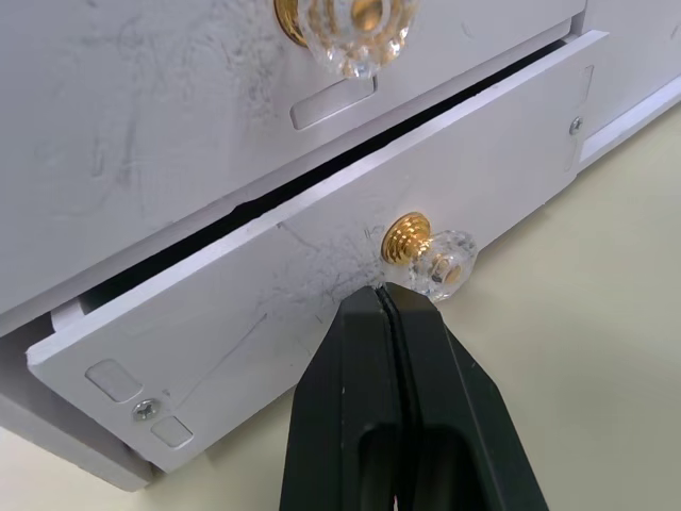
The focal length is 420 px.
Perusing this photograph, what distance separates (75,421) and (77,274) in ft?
0.11

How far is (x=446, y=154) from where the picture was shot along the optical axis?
9.1 cm

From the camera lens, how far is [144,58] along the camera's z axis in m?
0.06

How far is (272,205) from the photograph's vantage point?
8.5 cm

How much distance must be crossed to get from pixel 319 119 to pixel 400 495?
0.06 metres

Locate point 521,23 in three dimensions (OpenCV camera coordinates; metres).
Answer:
(0.041, -0.052, 0.093)

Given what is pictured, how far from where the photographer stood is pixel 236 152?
0.231 feet

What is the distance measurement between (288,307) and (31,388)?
0.157 ft

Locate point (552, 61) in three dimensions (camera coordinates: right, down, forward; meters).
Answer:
(0.049, -0.045, 0.096)

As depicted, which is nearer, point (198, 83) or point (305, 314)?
point (198, 83)

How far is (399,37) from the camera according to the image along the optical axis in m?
0.07

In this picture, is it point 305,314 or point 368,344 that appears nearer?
point 368,344

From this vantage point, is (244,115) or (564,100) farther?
(564,100)

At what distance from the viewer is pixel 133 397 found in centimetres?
7.8

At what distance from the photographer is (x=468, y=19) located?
0.08 metres

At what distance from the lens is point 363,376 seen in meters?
0.06

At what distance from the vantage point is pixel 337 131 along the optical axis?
7.9 cm

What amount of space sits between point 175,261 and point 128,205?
0.02 metres

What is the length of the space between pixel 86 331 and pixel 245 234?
3.0cm

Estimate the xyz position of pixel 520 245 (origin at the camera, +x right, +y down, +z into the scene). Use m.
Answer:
(0.059, -0.003, 0.136)

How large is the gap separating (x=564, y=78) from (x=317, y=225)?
0.07 meters
